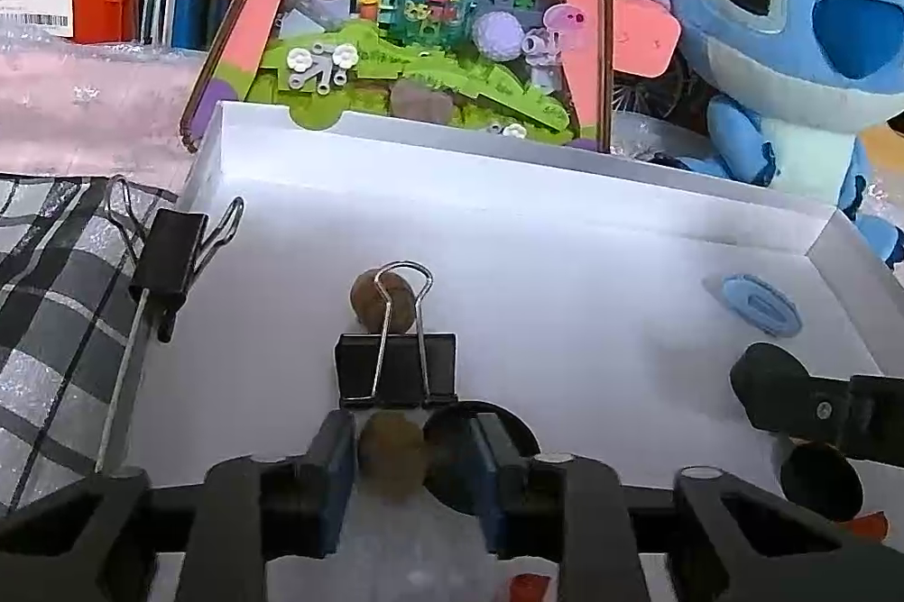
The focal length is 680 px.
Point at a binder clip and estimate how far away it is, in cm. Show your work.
Pixel: (392, 371)
Edges: (343, 334), (453, 334)
Apparent size = 453 − 343 = 110 px
Real size ≈ 3.2 cm
Distance = focal length × real size / apparent size = 680 × 3.2 / 110 = 19.8 cm
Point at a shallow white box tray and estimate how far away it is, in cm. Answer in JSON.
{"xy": [578, 269], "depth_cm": 24.8}
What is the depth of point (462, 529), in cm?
15.9
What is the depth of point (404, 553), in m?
0.15
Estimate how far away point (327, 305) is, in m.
0.21
